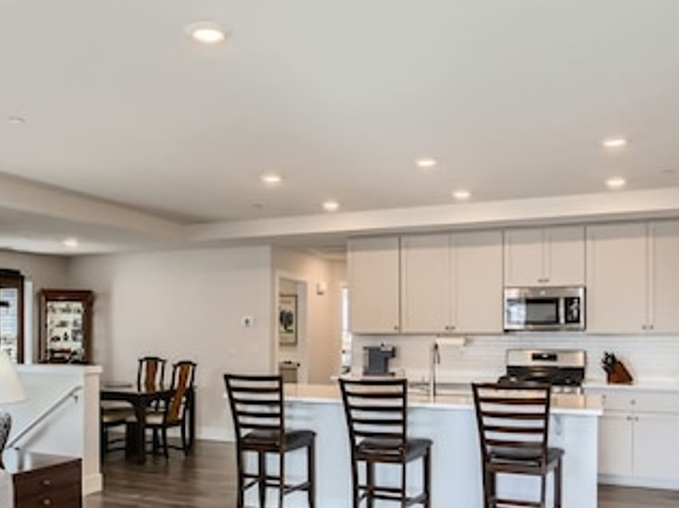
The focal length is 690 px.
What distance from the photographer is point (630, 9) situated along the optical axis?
267cm

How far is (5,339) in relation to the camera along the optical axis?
8.76m

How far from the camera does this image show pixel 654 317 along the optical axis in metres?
6.27

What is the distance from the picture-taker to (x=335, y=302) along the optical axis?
10.1 meters

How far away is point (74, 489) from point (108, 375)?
5541 millimetres

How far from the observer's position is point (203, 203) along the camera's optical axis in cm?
635

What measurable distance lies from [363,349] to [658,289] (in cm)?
291

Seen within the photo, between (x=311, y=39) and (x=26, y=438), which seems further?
(x=26, y=438)

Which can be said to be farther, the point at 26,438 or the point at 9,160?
the point at 26,438

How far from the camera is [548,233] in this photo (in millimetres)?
6645

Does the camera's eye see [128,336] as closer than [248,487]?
No

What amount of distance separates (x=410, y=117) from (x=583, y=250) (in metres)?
3.28

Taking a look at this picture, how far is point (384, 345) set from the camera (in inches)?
291

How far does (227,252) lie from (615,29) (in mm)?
6156

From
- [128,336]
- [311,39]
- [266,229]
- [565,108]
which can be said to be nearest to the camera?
[311,39]

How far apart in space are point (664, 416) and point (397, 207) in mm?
2938

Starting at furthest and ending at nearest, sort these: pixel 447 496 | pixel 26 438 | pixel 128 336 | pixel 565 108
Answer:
pixel 128 336 → pixel 26 438 → pixel 447 496 → pixel 565 108

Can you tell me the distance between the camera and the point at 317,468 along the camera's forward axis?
502cm

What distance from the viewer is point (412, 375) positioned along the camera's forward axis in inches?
282

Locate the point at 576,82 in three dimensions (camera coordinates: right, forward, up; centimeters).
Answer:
(111, 342, 79)

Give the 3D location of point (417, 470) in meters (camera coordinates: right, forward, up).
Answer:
(0.54, 4.76, -1.52)

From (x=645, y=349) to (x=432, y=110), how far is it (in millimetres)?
3940

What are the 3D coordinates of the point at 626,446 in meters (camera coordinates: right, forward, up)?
(2.47, 5.96, -1.68)
